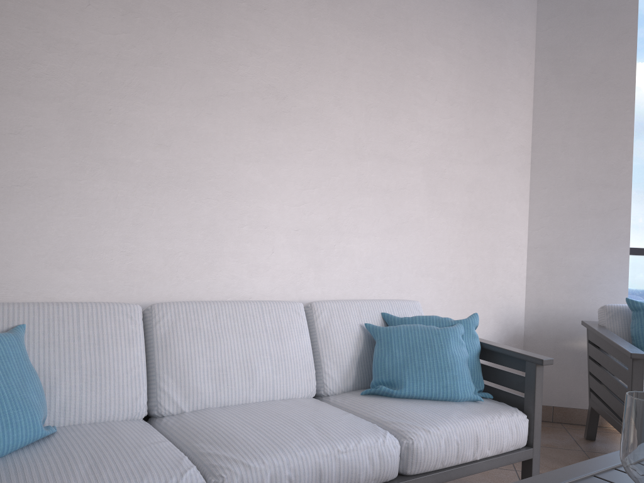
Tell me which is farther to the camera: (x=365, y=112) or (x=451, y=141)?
(x=451, y=141)

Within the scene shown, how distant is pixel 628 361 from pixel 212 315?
6.10 feet

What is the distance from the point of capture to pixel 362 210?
2.73 meters

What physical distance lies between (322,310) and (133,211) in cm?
86

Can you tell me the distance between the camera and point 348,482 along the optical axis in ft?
5.46

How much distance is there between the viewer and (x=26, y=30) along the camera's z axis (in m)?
1.90

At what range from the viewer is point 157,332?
1940mm

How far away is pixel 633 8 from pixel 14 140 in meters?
3.48

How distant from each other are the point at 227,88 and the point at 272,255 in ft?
2.39

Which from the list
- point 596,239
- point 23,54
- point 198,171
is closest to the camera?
point 23,54

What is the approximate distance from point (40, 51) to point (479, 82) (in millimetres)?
2286

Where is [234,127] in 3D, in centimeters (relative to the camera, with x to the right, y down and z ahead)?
(-37, -48, 234)

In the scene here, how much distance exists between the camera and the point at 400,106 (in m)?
2.87

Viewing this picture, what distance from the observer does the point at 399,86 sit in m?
2.86

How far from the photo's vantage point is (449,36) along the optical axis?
3061 millimetres

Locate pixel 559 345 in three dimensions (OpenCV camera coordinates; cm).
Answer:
(146, 64, 342)

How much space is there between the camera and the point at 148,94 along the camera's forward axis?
2134 mm

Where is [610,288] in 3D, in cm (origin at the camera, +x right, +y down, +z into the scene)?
(175, 29, 338)

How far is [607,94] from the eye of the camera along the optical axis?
341cm

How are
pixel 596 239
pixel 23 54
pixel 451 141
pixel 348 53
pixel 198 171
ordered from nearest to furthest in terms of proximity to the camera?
pixel 23 54 → pixel 198 171 → pixel 348 53 → pixel 451 141 → pixel 596 239

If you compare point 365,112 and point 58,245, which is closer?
point 58,245

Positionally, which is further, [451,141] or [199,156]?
[451,141]

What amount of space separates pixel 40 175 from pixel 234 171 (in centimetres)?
74
